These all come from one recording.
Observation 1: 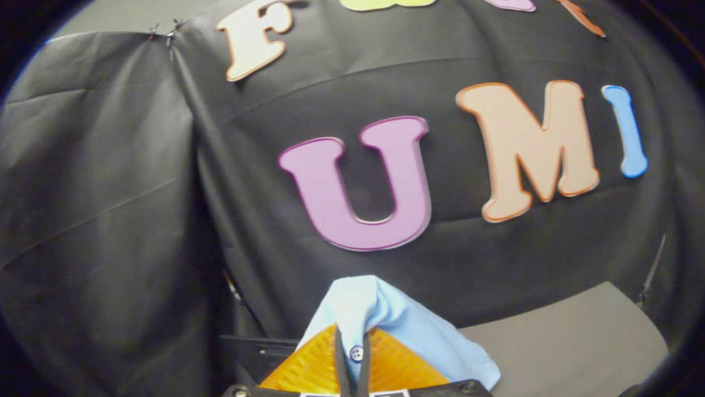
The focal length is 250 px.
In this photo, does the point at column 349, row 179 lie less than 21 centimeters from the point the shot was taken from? no
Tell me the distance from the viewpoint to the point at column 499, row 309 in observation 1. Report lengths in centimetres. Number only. 50.3
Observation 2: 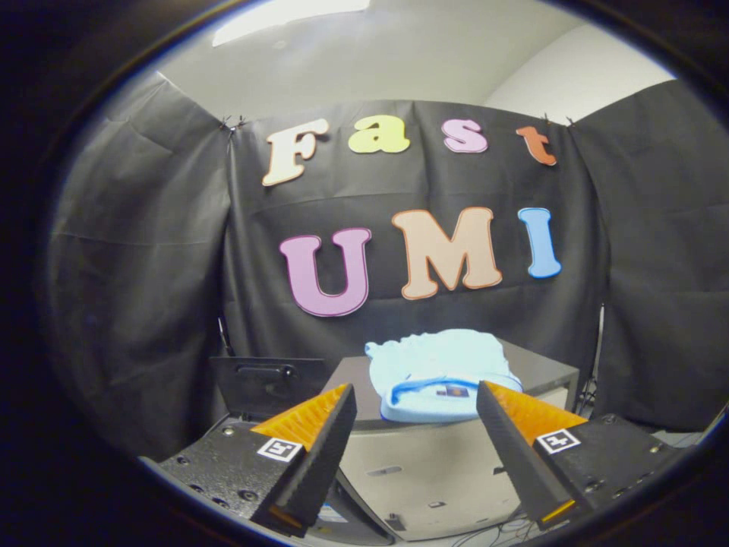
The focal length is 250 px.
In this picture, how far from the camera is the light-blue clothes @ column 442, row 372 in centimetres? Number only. 31.3
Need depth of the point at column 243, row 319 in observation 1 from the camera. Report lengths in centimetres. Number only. 56.9
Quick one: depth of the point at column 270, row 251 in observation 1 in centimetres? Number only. 59.9
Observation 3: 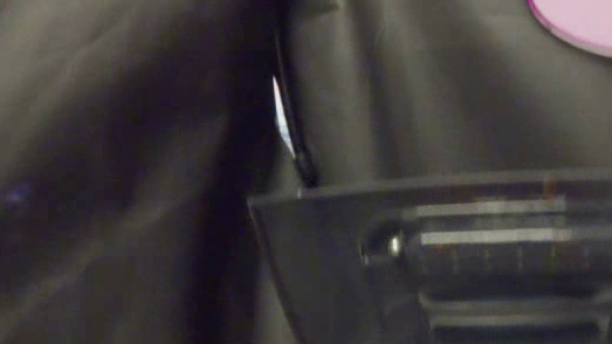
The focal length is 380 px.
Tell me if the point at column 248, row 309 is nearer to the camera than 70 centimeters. yes
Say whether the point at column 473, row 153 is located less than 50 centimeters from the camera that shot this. yes
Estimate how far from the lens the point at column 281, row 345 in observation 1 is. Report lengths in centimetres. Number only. 36.5
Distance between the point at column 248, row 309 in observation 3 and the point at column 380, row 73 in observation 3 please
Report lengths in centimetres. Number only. 31.9
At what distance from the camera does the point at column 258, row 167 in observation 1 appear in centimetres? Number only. 56.4
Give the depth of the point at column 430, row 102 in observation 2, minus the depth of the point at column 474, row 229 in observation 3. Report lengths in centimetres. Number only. 61.2
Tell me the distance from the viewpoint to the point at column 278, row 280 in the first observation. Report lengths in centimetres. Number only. 60.8
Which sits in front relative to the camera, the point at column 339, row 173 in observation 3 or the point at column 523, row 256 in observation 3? point at column 523, row 256 in observation 3
